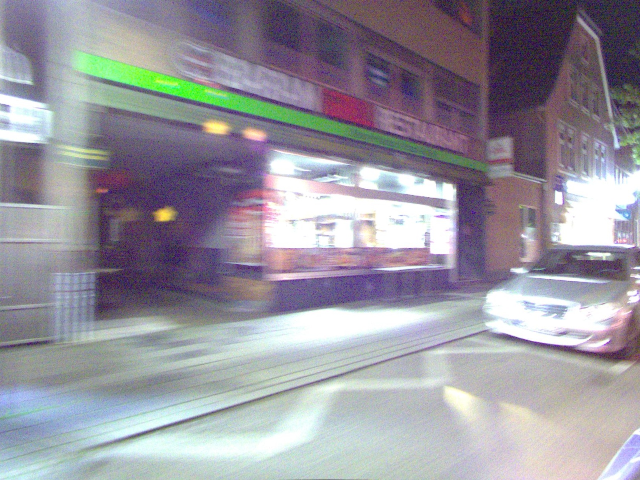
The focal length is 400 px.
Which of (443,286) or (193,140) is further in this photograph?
(443,286)

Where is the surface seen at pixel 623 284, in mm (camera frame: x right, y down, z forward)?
(4157, 584, 5364)

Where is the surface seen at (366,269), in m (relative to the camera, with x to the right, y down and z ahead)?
(1.14, 0.69, 9.64)

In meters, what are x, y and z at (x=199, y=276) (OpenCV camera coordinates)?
(-3.22, 0.93, 10.67)

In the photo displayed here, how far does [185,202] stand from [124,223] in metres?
6.92

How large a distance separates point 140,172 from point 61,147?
118 inches

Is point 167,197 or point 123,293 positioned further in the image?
point 167,197

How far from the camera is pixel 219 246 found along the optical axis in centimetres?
974

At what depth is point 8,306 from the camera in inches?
211

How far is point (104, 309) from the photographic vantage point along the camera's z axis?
321 inches

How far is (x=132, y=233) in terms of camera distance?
16.1 metres

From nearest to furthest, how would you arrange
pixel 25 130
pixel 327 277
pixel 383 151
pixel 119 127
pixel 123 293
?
1. pixel 25 130
2. pixel 119 127
3. pixel 327 277
4. pixel 383 151
5. pixel 123 293

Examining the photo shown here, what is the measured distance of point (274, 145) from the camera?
7.98 metres

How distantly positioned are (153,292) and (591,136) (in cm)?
2138

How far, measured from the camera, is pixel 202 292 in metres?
9.34

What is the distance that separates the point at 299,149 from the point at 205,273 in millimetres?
4180

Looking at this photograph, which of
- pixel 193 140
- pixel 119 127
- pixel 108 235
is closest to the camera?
pixel 119 127

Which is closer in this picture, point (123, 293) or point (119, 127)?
point (119, 127)

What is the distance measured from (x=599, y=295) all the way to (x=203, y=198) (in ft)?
28.8

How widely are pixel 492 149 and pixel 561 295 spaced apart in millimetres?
8893

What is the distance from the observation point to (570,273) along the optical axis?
590cm

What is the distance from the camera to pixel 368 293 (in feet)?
31.6

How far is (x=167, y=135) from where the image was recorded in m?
7.33
